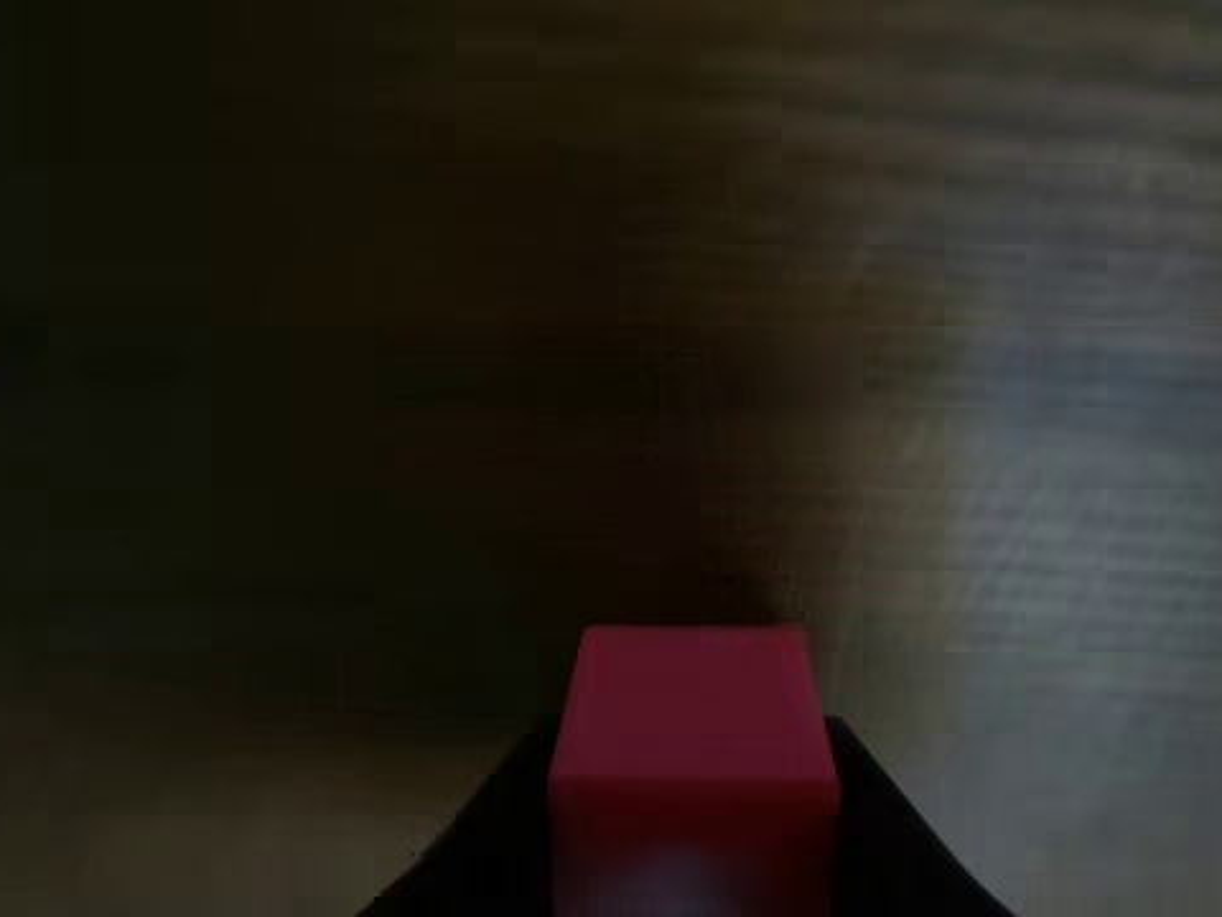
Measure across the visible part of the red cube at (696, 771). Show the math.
True span ≈ 2.6 cm
Opposite edges: (551, 771), (833, 771)
Span in pixels = 833 − 551 = 282 px
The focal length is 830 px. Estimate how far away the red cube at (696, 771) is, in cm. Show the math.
Depth = focal length × true span ÷ span in pixels = 830 × 2.6 ÷ 282 = 7.7 cm
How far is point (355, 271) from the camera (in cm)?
9.3
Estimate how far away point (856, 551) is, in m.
0.103
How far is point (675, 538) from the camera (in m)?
0.102
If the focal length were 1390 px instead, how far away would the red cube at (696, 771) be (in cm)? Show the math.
Depth = focal length × true span ÷ span in pixels = 1390 × 2.6 ÷ 282 = 12.8 cm
